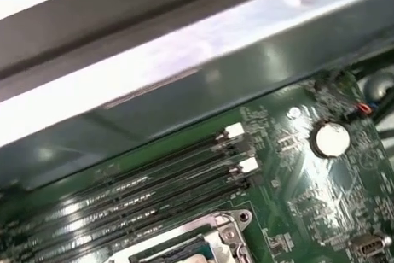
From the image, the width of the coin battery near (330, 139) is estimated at 1.0 inches.
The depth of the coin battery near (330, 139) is 8.0 inches.
